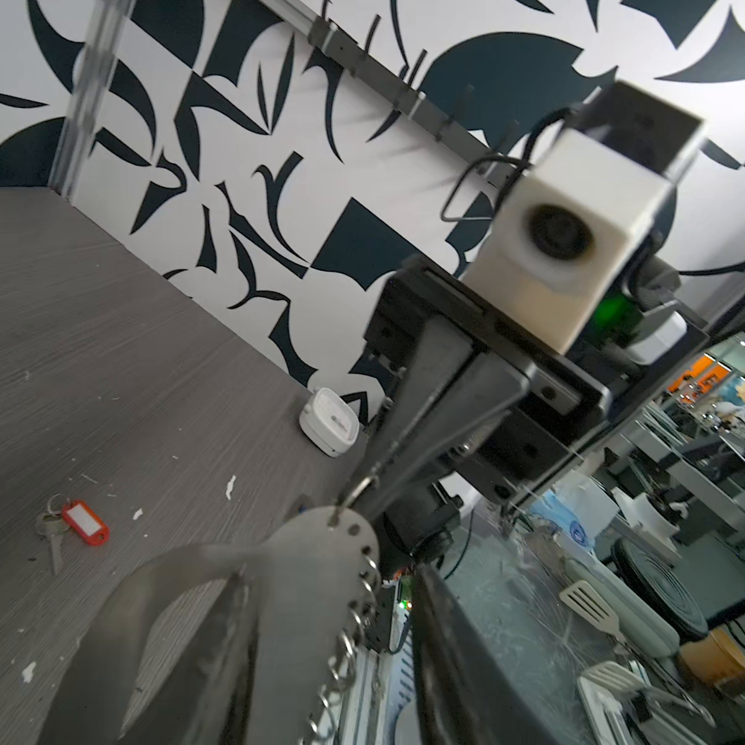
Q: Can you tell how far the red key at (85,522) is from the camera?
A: Roughly 37cm from the viewpoint.
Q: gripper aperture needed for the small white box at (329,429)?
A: About 10cm across.
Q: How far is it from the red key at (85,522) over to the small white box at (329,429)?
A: Around 34cm.
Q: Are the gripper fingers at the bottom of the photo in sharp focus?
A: No, the gripper fingers at the bottom look blurry.
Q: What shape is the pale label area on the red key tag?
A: The pale label area is rectangular.
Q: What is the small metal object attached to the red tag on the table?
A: A key
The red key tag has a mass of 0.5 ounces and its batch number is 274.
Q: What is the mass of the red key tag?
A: 0.5 ounces
